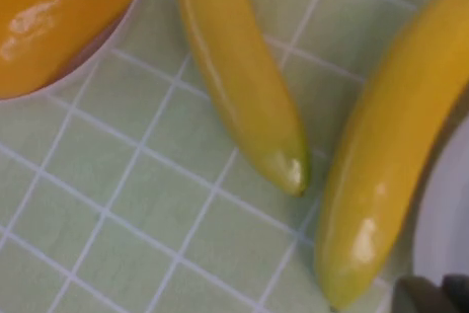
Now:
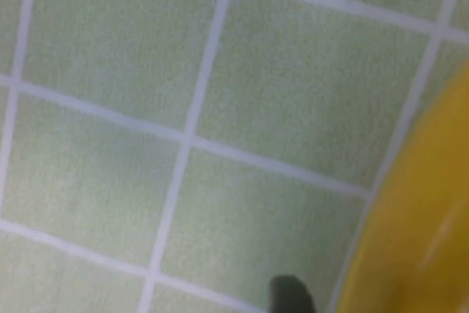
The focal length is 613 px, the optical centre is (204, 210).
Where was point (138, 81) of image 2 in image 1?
[282, 9]
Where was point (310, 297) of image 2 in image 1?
on the gripper
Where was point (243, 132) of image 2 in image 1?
[329, 41]
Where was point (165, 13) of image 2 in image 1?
out of view
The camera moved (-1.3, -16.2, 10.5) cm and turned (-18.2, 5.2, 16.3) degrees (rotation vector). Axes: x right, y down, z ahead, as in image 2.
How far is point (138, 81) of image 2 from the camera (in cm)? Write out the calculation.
Same point in image 1: (282, 9)
Lens distortion: small
With the camera's turn undone = (282, 9) rotated by (18.2, -5.2, -16.3) degrees = (134, -246)
Parallax in y = -246 - 81 = -327 px
Pixels from centre = -246 - 210 = -456 px
Depth = (focal length · move down - pixels from centre · move ahead) / parallax = (613 · (-16.2) - (-456) · 10.5) / (-327) = (-9930.6 - (-4788)) / (-327) = -5142.6 / (-327) = 15.7 cm
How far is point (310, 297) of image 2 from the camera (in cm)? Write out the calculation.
Same point in image 1: it moves with the camera, so can't triangulate
Estimated depth ≈ 10.4 cm
